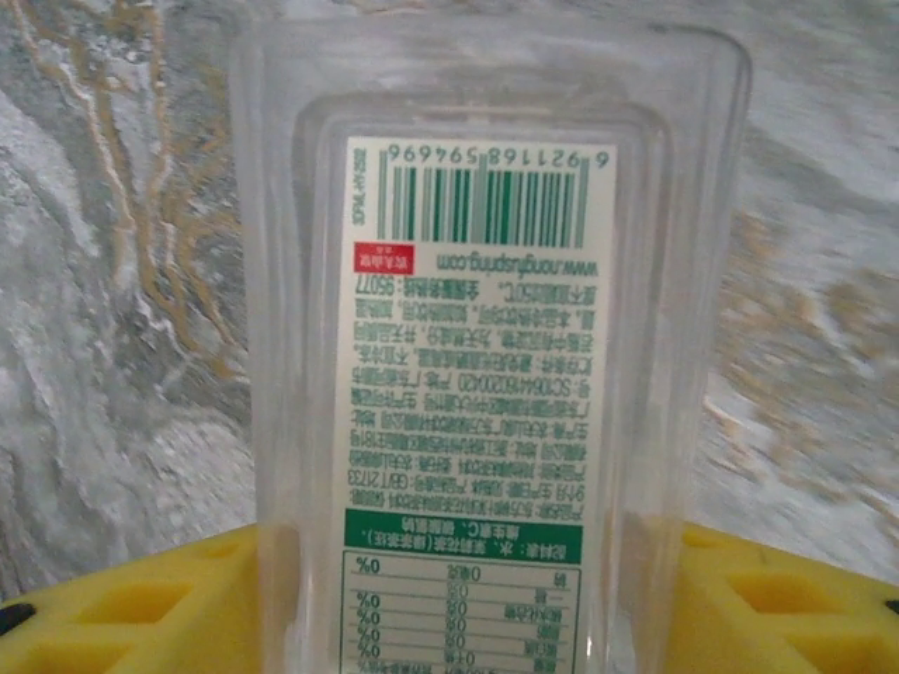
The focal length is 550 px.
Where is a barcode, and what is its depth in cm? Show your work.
Location: (479, 204)
Endpoints: (379, 195), (586, 204)
Apparent size = sqrt((586 - 379)^2 + (204 - 195)^2) = 207 px
True size ≈ 2.6 cm
Depth = focal length * true size / apparent size = 550 * 2.6 / 207 = 6.9 cm
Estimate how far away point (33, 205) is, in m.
0.13
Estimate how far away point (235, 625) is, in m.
0.07
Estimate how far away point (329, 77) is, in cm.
11.5
